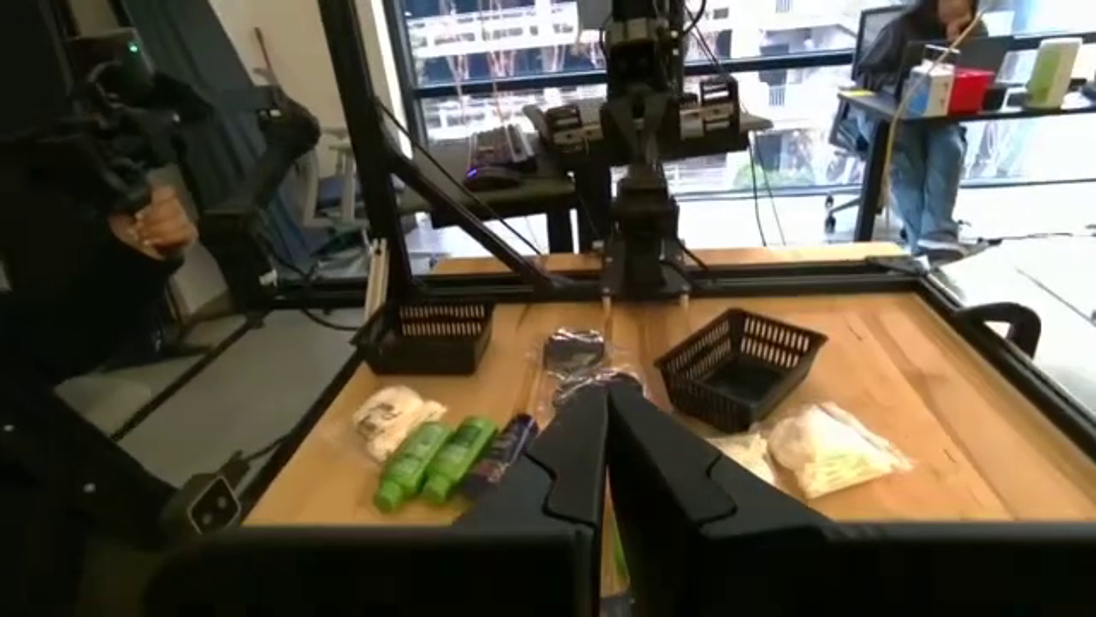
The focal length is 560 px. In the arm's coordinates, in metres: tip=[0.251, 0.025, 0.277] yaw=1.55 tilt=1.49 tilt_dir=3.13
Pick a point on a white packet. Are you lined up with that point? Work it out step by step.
White packet: at (827, 448)
Where the gripper would land if it went straight down: below the image
Error right in the image ≈ 0.193 m
Error up in the image ≈ 0.285 m
Image right, in the arm's axes = (cos(yaw), sin(yaw)) = (cos(1.55), sin(1.55)) = (0.021, 1.000)
Image up, in the arm's axes = (-sin(yaw), cos(yaw)) = (-1.000, 0.021)
Move = error right × image right + error up × image up = 0.193 × (0.021, 1.000) + 0.285 × (-1.000, 0.021) = (-0.281, 0.199) m
Target = tip + move = (0.251, 0.025) + (-0.281, 0.199) = (-0.030, 0.224) m
Distance to move = √((-0.281)² + 0.199²) = 0.344 m
Lined up (within 0.02 m)? 0.344 ≥ 0.02, so no
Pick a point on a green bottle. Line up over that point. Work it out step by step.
Green bottle: at (405, 470)
Where the gripper would land if it went straight down: below the image
Error right in the image ≈ -0.172 m
Error up in the image ≈ 0.289 m
Image right, in the arm's axes = (cos(yaw), sin(yaw)) = (cos(1.55), sin(1.55)) = (0.021, 1.000)
Image up, in the arm's axes = (-sin(yaw), cos(yaw)) = (-1.000, 0.021)
Move = error right × image right + error up × image up = -0.172 × (0.021, 1.000) + 0.289 × (-1.000, 0.021) = (-0.293, -0.166) m
Target = tip + move = (0.251, 0.025) + (-0.293, -0.166) = (-0.042, -0.141) m
Distance to move = √((-0.293)² + (-0.166)²) = 0.337 m
Lined up before the move (within 0.02 m)? 0.337 ≥ 0.02, so no
